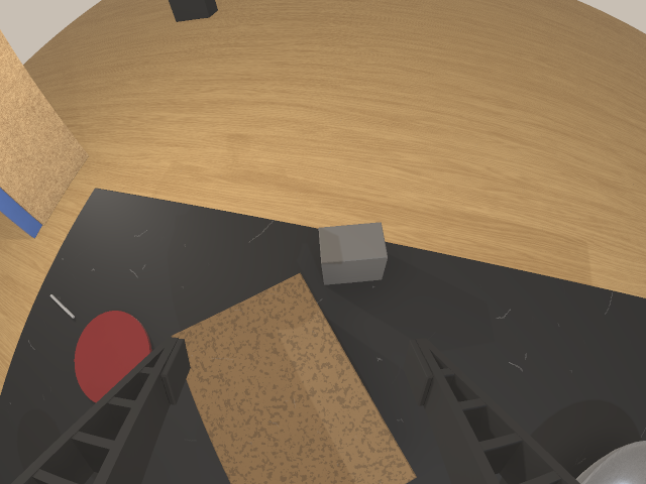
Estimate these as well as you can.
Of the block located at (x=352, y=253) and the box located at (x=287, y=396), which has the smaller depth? the box
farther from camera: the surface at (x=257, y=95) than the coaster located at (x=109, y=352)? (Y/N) Y
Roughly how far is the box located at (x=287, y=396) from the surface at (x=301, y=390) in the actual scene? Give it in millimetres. 9 millimetres
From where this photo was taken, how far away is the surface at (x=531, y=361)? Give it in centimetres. 24.0 centimetres
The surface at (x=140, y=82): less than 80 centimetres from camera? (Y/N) N
